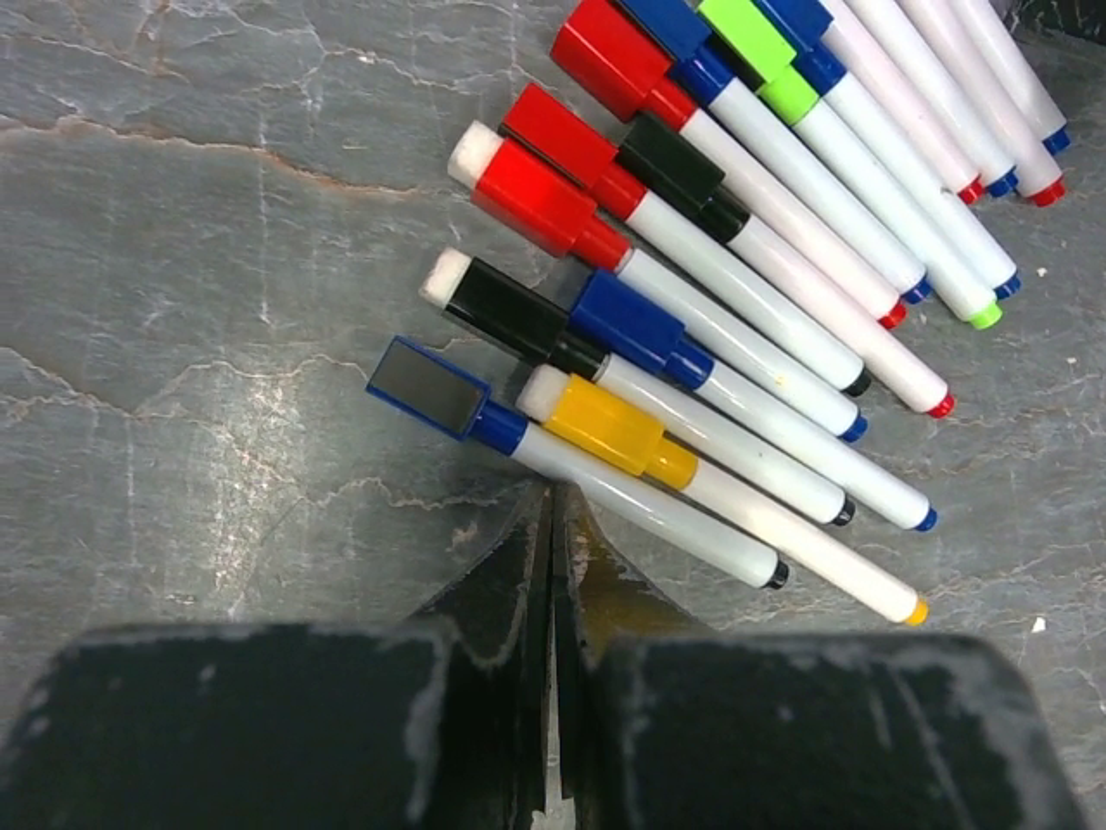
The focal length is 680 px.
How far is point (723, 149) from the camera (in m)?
0.152
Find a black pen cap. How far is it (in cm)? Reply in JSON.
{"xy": [470, 289], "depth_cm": 13.8}
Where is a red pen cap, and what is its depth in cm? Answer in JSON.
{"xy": [540, 120], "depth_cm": 14.1}
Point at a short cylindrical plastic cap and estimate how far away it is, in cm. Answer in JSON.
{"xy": [851, 436], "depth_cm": 16.5}
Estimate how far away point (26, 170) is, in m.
0.131
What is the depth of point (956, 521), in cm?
17.6
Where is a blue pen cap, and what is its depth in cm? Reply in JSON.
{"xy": [412, 379], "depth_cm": 13.8}
